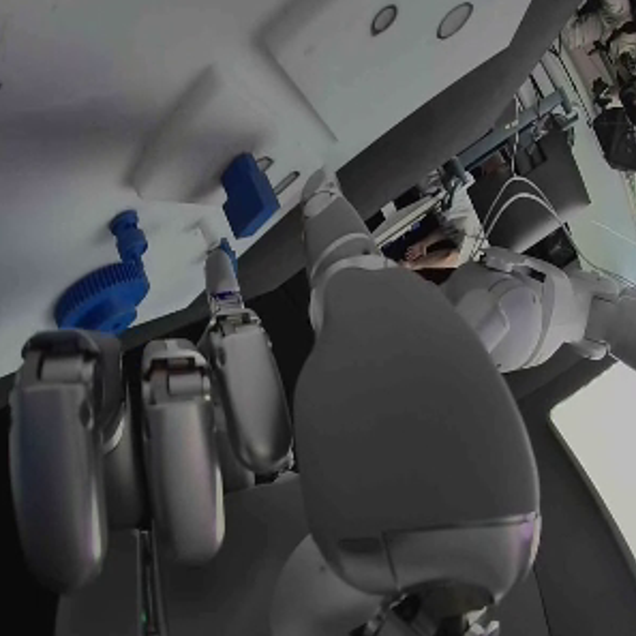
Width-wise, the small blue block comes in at 2.1 centimetres.
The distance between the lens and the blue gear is 13.1 centimetres.
